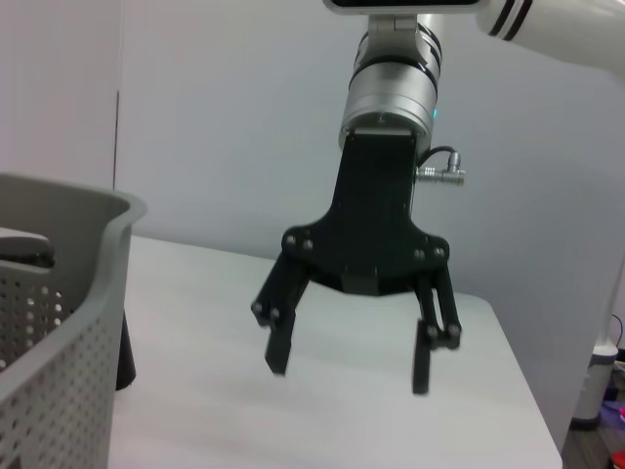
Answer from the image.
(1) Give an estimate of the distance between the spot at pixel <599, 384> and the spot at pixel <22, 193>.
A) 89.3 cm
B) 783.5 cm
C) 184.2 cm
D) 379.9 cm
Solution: C)
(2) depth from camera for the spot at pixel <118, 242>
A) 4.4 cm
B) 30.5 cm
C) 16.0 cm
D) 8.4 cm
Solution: B)
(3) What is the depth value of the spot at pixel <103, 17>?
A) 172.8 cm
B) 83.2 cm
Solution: B)
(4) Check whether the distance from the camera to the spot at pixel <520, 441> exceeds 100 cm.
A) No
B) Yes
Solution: A)
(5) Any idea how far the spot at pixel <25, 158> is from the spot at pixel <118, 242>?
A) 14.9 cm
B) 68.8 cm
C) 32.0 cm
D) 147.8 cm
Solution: B)
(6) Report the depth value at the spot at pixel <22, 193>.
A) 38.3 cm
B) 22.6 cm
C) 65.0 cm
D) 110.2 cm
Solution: A)
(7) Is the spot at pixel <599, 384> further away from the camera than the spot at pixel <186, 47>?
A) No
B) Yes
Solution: B)
